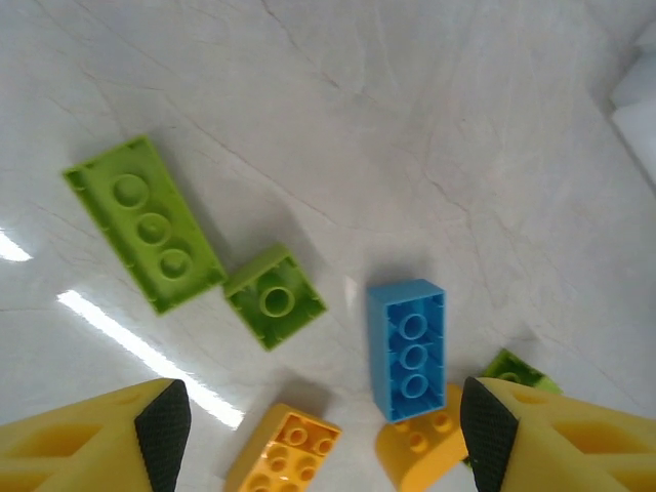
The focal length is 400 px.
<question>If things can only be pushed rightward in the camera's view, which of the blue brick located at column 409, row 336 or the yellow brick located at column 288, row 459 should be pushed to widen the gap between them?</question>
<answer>the blue brick</answer>
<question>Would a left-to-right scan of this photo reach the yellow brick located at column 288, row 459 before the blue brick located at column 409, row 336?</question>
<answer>yes</answer>
